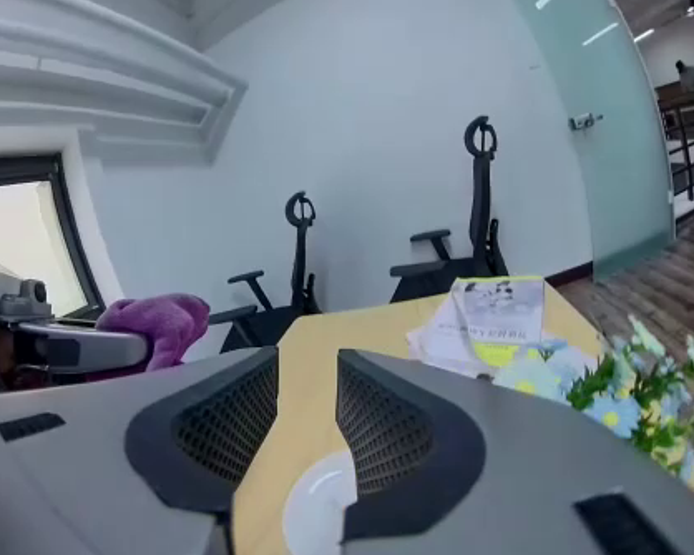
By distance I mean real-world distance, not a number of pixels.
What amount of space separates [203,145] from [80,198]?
1.07 m

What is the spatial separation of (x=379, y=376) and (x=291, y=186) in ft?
5.52

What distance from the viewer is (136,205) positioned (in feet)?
3.48

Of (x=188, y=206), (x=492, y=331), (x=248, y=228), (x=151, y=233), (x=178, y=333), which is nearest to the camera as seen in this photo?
(x=178, y=333)

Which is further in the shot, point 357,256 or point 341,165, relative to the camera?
point 357,256

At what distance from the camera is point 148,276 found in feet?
3.58

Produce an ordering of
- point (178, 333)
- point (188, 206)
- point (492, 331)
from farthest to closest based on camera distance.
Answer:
point (188, 206), point (492, 331), point (178, 333)

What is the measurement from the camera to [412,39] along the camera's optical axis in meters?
1.10

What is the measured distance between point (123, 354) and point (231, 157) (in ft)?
6.13

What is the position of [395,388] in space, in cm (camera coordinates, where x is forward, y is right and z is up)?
(8.5, 1.7, -3.8)

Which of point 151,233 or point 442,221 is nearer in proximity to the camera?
point 151,233

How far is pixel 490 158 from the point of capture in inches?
36.01

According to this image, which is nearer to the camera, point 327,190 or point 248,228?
point 327,190

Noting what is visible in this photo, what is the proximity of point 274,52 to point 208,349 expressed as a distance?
2027 millimetres

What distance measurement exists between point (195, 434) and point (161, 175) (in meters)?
1.75

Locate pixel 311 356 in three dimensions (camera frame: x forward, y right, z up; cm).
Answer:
(52.7, -7.2, -16.8)

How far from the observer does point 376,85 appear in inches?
49.26

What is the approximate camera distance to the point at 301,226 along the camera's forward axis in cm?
116.3

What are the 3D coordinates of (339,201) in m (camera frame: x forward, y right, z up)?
(1.571, -0.043, 0.486)

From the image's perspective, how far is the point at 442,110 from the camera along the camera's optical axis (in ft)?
4.07

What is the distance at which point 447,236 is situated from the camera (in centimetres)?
151.4

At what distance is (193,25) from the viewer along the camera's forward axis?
124.0cm

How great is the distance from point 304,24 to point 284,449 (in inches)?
82.40
